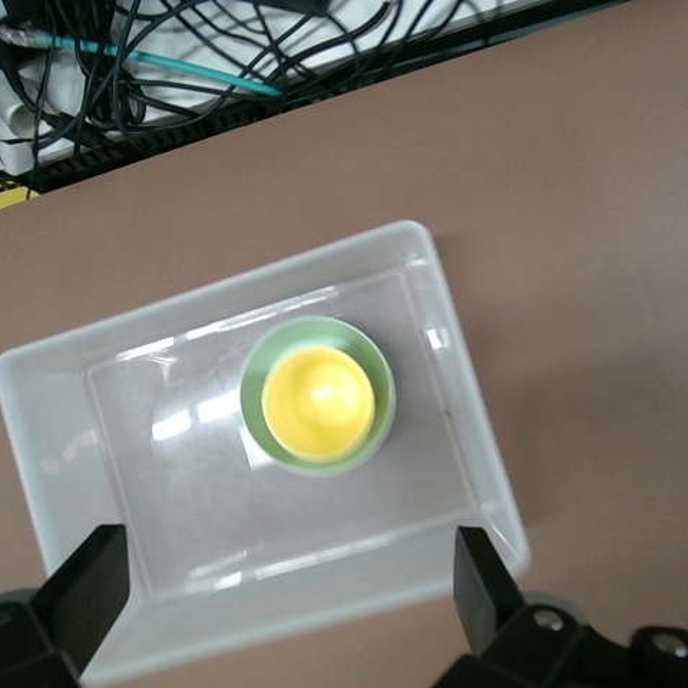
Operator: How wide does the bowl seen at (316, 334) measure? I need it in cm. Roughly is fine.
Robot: Roughly 12 cm
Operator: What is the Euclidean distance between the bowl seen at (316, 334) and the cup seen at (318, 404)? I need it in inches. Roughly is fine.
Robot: Roughly 3 in
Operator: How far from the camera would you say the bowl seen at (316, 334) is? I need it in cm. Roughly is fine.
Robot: Roughly 44 cm
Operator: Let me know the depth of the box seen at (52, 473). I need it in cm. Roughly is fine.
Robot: Roughly 43 cm
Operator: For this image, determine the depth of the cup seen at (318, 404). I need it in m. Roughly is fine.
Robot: Roughly 0.40 m
